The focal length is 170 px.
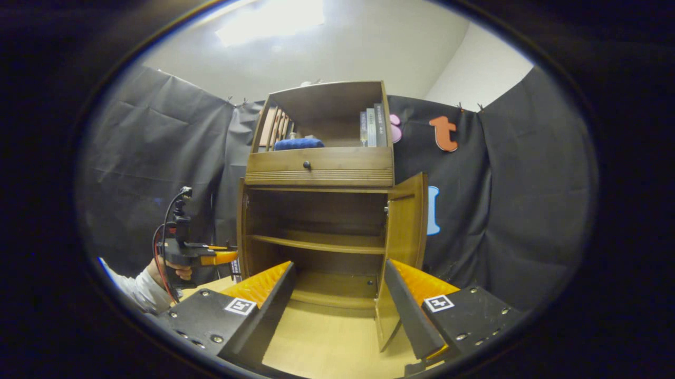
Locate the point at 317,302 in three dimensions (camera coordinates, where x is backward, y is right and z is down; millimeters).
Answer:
(-567, -90, 520)

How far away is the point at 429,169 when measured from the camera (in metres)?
0.861

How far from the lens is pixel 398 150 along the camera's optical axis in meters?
0.903

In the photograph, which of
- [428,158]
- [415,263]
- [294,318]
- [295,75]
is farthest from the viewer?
[295,75]

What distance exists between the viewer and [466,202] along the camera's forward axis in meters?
0.799

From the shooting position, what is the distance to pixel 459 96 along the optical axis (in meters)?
1.101

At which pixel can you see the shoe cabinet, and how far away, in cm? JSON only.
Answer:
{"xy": [321, 210], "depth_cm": 88.9}

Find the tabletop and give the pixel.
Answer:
(327, 342)

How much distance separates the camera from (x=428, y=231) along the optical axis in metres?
0.805

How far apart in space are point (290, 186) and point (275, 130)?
47.4 centimetres

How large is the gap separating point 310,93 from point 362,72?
162.9 cm

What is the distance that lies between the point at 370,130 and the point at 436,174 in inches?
20.05

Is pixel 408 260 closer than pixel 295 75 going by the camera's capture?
Yes

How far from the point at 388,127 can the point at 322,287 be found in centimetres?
83.2

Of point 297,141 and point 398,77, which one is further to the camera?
point 398,77

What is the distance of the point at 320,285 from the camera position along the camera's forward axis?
0.708 meters

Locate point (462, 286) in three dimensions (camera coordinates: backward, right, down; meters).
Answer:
(-0.747, 0.845, 0.718)

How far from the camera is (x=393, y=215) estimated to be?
437 mm

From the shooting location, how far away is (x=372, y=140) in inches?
24.82
